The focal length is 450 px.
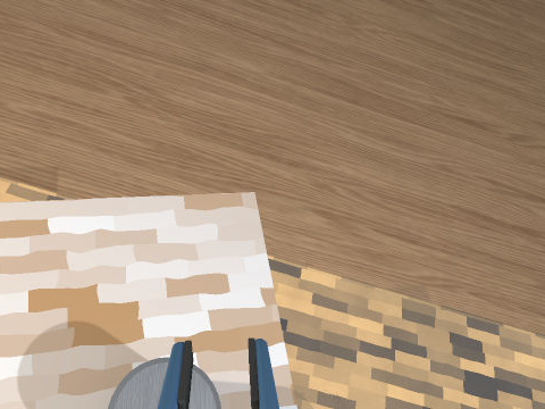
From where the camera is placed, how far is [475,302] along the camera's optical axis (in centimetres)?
138.7

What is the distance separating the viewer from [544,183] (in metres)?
1.71

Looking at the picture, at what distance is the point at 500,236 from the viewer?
1.53 metres

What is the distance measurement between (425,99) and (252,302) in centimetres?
151.0

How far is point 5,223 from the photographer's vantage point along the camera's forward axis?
1.362 ft

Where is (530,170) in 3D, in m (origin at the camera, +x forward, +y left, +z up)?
(1.721, -0.939, 0.122)

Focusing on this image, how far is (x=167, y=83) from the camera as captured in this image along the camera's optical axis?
1.45 metres

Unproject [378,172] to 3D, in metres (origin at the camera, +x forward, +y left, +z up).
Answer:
(1.519, -0.348, 0.107)

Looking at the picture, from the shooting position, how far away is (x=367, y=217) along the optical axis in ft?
4.66

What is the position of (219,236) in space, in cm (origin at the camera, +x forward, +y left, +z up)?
(47.2, 5.6, -3.4)

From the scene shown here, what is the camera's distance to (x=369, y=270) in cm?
133.6

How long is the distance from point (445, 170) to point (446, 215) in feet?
0.58

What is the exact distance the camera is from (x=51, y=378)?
1.210 ft

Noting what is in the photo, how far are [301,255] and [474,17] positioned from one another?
150.2 centimetres

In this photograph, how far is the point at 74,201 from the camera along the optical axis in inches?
17.50
